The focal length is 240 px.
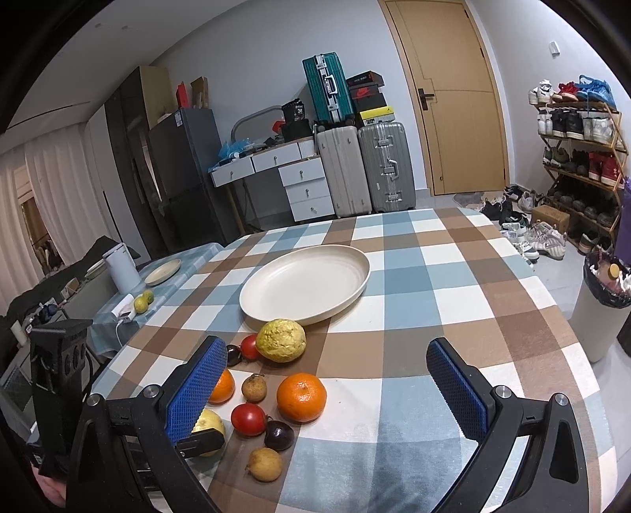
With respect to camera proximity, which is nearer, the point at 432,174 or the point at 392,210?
the point at 392,210

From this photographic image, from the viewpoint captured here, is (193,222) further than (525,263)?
Yes

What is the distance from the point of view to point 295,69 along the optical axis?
1664mm

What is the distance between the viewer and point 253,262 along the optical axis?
0.522 m

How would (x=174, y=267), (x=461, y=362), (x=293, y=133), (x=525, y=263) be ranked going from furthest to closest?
(x=293, y=133)
(x=174, y=267)
(x=525, y=263)
(x=461, y=362)

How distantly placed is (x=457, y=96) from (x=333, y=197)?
5.301 feet

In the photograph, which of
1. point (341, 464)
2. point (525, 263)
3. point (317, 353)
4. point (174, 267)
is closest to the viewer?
point (341, 464)

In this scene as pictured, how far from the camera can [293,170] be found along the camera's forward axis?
1765 mm

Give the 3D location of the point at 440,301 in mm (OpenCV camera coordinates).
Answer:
(140, 35, 273)

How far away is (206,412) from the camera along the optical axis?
0.525 ft

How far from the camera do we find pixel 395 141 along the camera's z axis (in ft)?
4.966

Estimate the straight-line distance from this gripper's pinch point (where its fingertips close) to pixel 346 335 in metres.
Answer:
0.144

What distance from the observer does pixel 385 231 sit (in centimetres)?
49.4

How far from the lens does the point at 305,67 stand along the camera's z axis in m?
1.356

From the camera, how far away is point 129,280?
35.11 inches

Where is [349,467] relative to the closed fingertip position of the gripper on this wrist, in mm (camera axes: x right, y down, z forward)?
(16, 110, 9)

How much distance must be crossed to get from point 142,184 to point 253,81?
166.3cm

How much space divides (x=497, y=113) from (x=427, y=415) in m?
2.724

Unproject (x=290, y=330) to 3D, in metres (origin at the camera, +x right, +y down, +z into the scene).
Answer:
(-0.036, 0.058, 0.238)

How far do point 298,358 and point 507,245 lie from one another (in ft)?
1.254

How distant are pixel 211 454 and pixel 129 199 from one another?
3.213 m

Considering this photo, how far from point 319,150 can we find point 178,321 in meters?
1.651

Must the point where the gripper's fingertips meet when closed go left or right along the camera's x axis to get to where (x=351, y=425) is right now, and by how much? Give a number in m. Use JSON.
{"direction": "right", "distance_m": 0.020}

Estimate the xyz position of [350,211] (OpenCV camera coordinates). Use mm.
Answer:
(185, -491, 1881)

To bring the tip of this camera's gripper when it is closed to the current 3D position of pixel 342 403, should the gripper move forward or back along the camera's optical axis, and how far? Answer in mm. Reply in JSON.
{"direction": "forward", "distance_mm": 64}

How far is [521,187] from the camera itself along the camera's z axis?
168.9 cm

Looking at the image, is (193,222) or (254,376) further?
(193,222)
